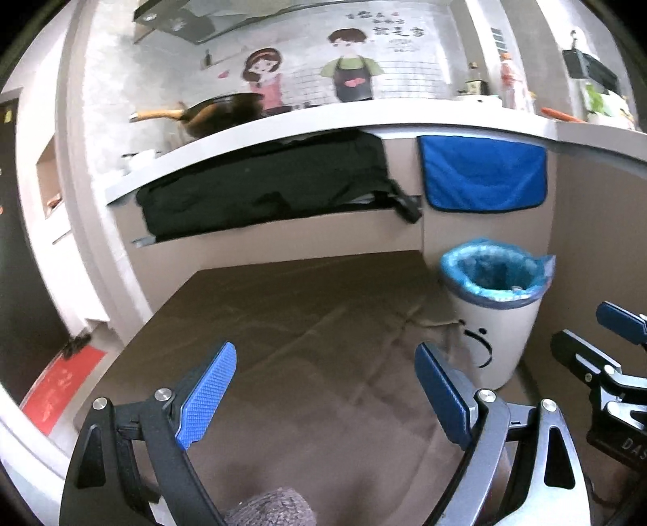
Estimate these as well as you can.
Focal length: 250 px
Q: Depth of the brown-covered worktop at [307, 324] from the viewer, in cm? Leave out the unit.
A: 36.9
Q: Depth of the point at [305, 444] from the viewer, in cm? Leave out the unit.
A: 19.9
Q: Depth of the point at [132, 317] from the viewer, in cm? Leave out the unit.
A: 67.5
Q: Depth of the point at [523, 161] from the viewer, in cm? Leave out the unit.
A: 39.3
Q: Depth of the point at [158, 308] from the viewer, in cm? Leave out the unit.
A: 76.2
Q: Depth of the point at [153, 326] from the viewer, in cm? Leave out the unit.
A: 41.2
